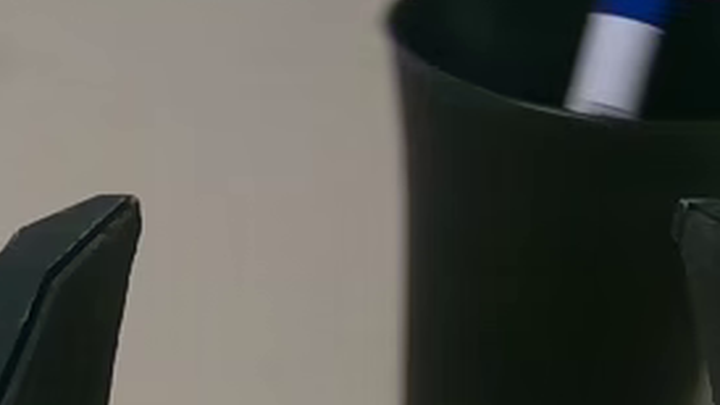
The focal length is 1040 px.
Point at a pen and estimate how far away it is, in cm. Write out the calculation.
Pixel: (616, 46)
Endpoints: (580, 39), (654, 60)
Size in pixels = √((654 − 580)² + (60 − 39)²) = 77 px
Actual size ≈ 1.6 cm
Distance from the camera = focal length × actual size ÷ size in pixels = 1040 × 1.6 ÷ 77 = 21.6 cm
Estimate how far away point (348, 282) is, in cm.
32.5
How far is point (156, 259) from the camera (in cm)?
33.5
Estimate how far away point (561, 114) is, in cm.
16.6
